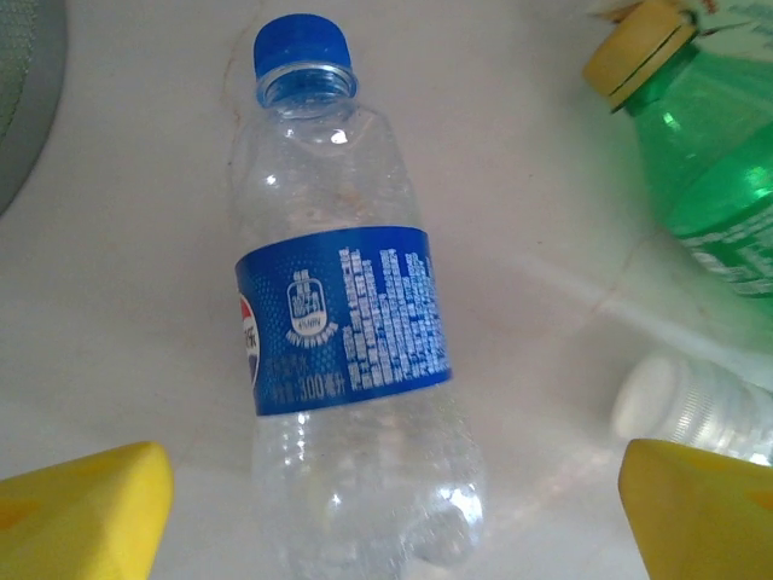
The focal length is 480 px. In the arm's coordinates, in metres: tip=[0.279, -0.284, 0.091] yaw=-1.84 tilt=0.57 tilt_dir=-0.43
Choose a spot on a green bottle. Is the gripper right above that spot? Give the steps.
Green bottle: at (713, 157)
Spot straight below the gripper: (386, 445)
Offset right in the image ≈ 0.100 m
Offset up in the image ≈ 0.077 m
Image right, in the arm's axes = (cos(yaw), sin(yaw)) = (cos(-1.84), sin(-1.84)) = (-0.266, -0.964)
Image up, in the arm's axes = (-sin(yaw), cos(yaw)) = (0.964, -0.266)
Move = offset right × image right + offset up × image up = 0.100 × (-0.266, -0.964) + 0.077 × (0.964, -0.266) = (0.048, -0.117) m
Target = tip + move = (0.279, -0.284) + (0.048, -0.117) = (0.327, -0.401) m
Distance to move = √(0.048² + (-0.117)²) = 0.126 m
Lined up (within 0.02 m)? 0.126 ≥ 0.02, so no
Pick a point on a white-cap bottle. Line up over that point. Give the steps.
White-cap bottle: at (678, 405)
Spot straight below the gripper: (386, 445)
Offset right in the image ≈ 0.091 m
Offset up in the image ≈ 0.004 m
Image right, in the arm's axes = (cos(yaw), sin(yaw)) = (cos(-1.84), sin(-1.84)) = (-0.266, -0.964)
Image up, in the arm's axes = (-sin(yaw), cos(yaw)) = (0.964, -0.266)
Move = offset right × image right + offset up × image up = 0.091 × (-0.266, -0.964) + 0.004 × (0.964, -0.266) = (-0.020, -0.089) m
Target = tip + move = (0.279, -0.284) + (-0.020, -0.089) = (0.259, -0.373) m
Distance to move = √((-0.020)² + (-0.089)²) = 0.091 m
Already lined up (within 0.02 m)? 0.091 ≥ 0.02, so no
